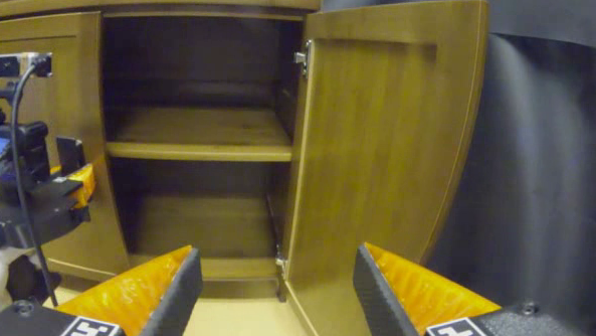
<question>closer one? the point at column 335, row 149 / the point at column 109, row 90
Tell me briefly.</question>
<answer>The point at column 335, row 149 is closer to the camera.</answer>
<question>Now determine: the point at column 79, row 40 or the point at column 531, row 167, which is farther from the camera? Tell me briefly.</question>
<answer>The point at column 531, row 167 is further away.</answer>
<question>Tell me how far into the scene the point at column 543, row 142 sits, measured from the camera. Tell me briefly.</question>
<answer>617 mm.</answer>
